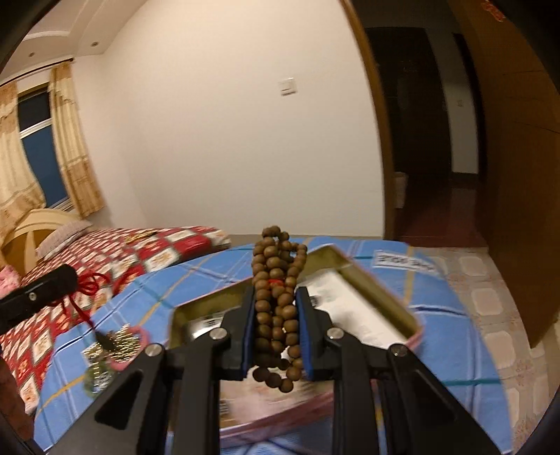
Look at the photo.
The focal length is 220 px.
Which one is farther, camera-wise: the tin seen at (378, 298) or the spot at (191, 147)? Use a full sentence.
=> Comparing the tin seen at (378, 298) with the spot at (191, 147), the object at greater depth is the spot at (191, 147).
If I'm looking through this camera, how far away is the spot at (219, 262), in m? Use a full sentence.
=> Relative to the camera, the spot at (219, 262) sits at a depth of 0.339 m.
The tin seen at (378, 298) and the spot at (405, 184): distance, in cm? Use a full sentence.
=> Between the tin seen at (378, 298) and the spot at (405, 184), the distance is 179.0 cm.
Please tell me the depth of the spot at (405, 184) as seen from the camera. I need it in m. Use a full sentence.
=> From the lens, the spot at (405, 184) is about 1.539 m away.
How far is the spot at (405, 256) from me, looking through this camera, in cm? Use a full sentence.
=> In camera coordinates, the spot at (405, 256) has a depth of 23.6 cm.
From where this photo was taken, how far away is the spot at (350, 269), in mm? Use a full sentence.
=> The spot at (350, 269) sits 209 mm from the camera.
